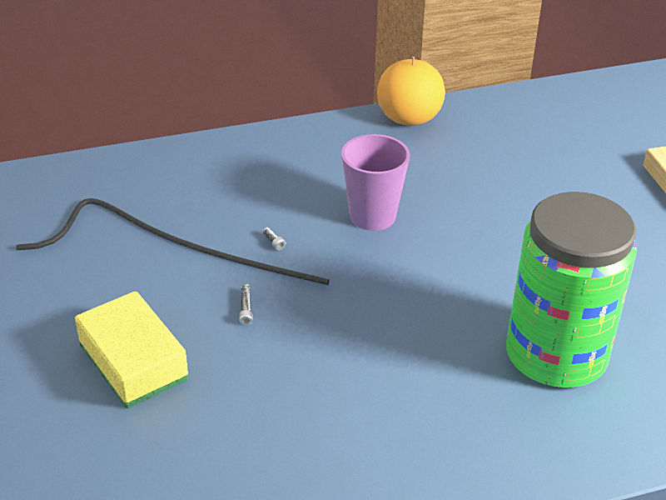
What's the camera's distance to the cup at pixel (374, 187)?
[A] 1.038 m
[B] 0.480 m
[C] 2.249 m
[A]

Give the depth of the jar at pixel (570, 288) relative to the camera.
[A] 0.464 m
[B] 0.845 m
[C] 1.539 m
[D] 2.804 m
[B]

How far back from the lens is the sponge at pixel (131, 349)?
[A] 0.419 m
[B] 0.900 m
[B]

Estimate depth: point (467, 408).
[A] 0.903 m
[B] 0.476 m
[A]

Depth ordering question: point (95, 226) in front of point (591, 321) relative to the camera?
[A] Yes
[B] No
[B]

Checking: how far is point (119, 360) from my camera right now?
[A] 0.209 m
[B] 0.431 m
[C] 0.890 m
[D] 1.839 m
[C]

